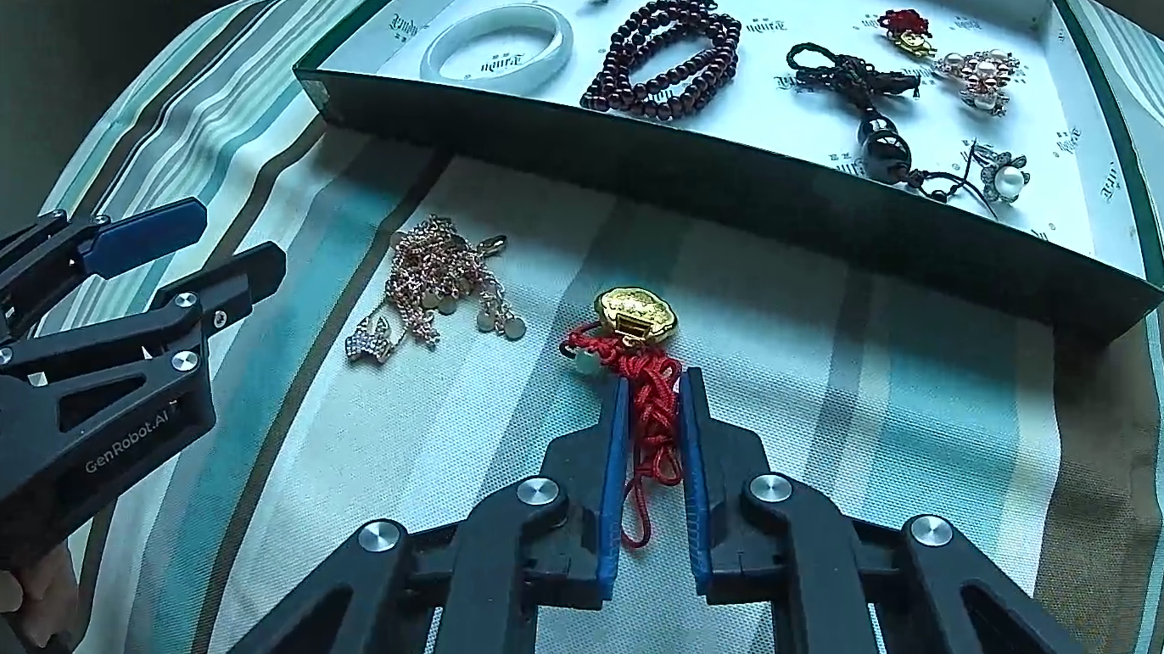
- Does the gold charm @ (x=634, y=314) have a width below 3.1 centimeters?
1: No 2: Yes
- 2
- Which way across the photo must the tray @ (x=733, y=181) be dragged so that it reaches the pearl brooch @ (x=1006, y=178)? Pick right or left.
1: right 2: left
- 1
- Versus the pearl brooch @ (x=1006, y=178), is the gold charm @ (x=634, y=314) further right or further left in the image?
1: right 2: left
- 2
